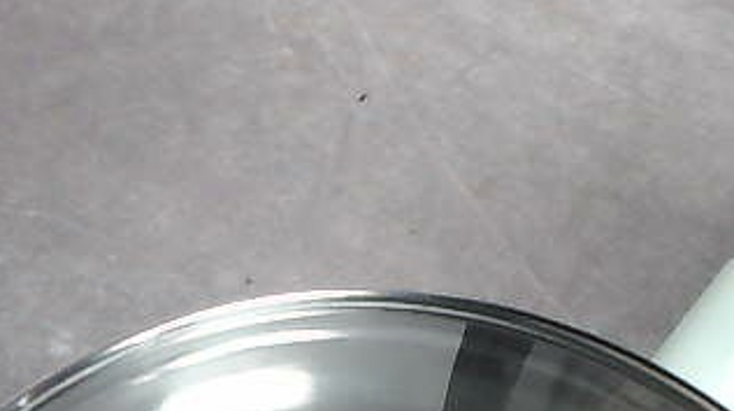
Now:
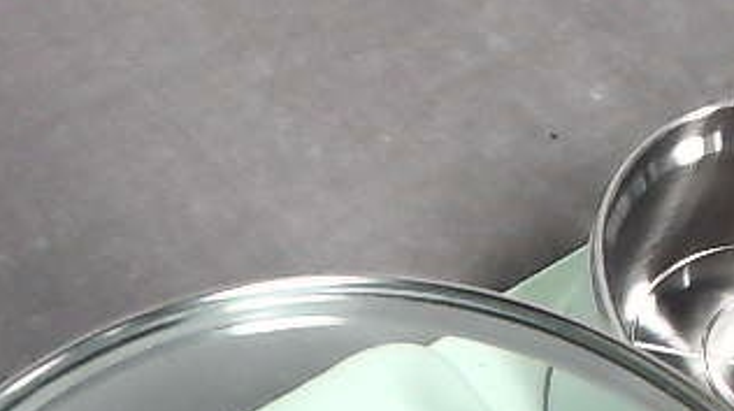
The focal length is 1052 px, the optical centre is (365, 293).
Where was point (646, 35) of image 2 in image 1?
[124, 242]
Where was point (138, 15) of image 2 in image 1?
out of view
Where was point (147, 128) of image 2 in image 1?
out of view
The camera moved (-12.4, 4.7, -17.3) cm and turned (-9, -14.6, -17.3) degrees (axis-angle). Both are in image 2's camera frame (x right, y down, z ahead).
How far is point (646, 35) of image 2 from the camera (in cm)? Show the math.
In image 1: (124, 242)
Lens distortion: small
With the camera's turn undone = (124, 242) rotated by (9, 14.6, 17.3) degrees = (441, 49)
Shift in x = 441 - 646 = -205 px
Pixels from centre = 441 - 365 = 76 px
Depth = (focal length * move right - pixels from centre * move ahead) / shift = (1052 * (-12.4) - 76 * (-17.3)) / (-205) = (-13044.8 - (-1314.8)) / (-205) = -11730 / (-205) = 57.2 cm
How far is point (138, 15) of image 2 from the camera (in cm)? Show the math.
In image 1: out of view, so can't triangulate
Depth by eye ~ 57.3 cm
